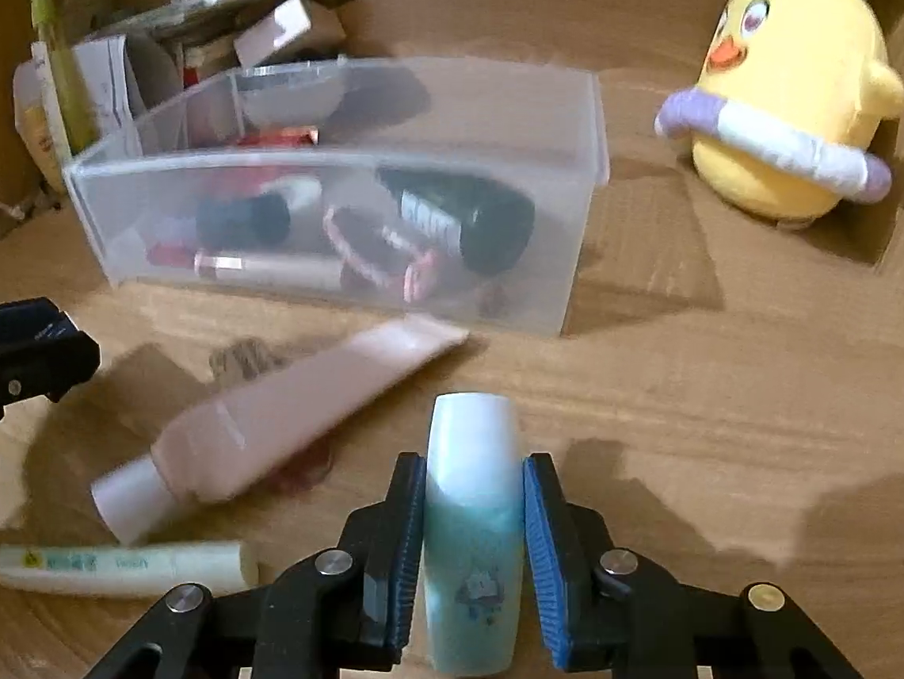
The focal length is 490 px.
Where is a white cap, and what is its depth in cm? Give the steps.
Location: (474, 446)
Opposite edges: (428, 450), (520, 450)
Apparent size = 520 - 428 = 92 px
Actual size: about 2.1 cm
Depth = focal length * actual size / apparent size = 490 * 2.1 / 92 = 11.2 cm
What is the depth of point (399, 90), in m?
0.28
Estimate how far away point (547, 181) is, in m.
0.15
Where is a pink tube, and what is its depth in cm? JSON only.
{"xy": [288, 426], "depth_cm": 14.7}
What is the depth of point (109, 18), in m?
0.33
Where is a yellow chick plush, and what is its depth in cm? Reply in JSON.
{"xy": [795, 117], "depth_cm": 19.8}
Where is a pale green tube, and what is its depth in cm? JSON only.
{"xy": [122, 569], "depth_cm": 10.5}
